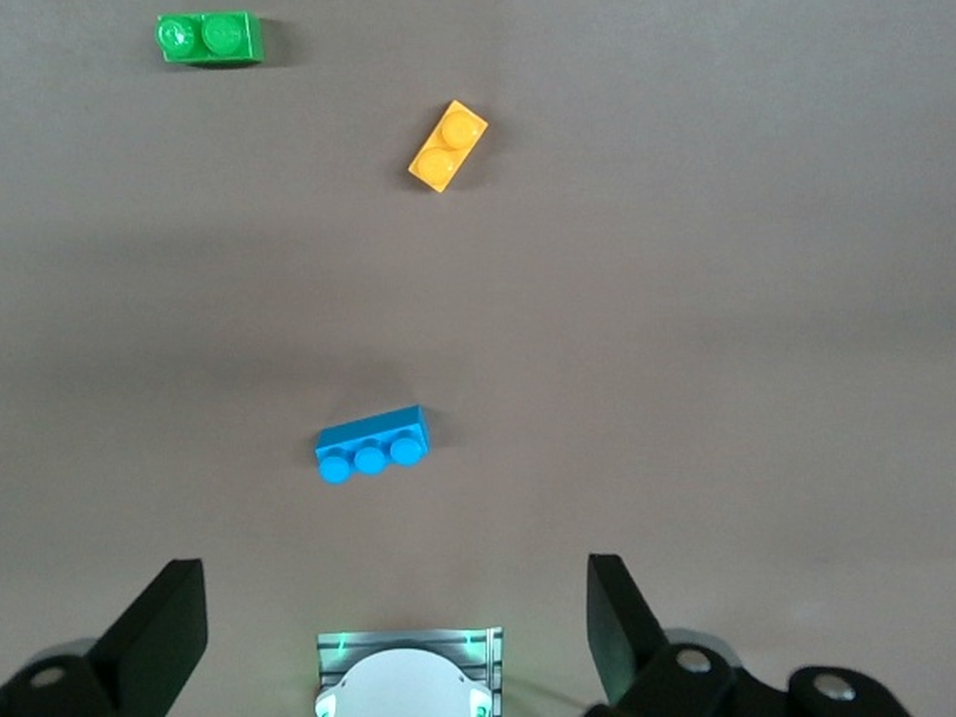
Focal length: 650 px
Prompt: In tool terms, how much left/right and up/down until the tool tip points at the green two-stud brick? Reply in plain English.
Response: To aim the arm at the green two-stud brick, jog it 0.146m left and 0.234m up.

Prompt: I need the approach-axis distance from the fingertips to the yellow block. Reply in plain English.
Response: The approach depth from the fingertips to the yellow block is about 0.319m.

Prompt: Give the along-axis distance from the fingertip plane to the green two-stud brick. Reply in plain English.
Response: The forward offset of the green two-stud brick from the gripper's fingertips along the tool axis is 0.299m.

